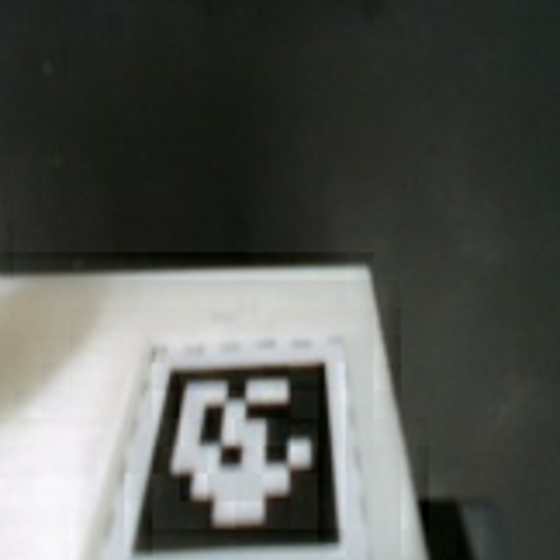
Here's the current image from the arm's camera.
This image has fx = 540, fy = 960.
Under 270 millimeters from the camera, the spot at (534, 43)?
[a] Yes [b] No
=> a
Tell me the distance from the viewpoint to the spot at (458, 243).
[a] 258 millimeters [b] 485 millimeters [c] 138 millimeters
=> c
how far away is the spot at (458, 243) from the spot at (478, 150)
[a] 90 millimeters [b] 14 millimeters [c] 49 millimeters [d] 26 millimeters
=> b
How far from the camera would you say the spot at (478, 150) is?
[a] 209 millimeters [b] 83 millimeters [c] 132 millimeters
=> c
